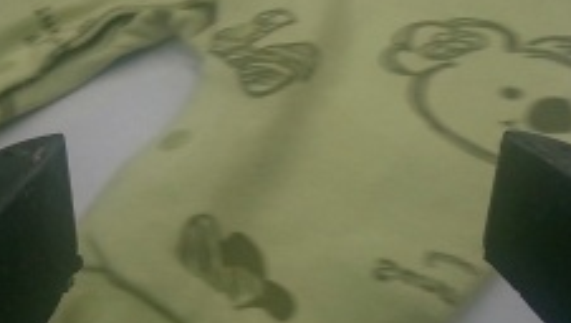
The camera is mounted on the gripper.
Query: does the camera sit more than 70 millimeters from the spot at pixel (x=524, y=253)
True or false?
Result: True.
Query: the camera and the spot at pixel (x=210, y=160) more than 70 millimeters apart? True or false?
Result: True.
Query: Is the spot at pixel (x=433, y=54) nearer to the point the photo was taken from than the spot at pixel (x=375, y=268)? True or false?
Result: False.
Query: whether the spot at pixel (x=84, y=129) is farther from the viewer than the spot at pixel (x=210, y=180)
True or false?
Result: True.
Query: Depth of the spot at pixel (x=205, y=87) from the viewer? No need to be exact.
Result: Roughly 174 millimeters from the viewpoint.
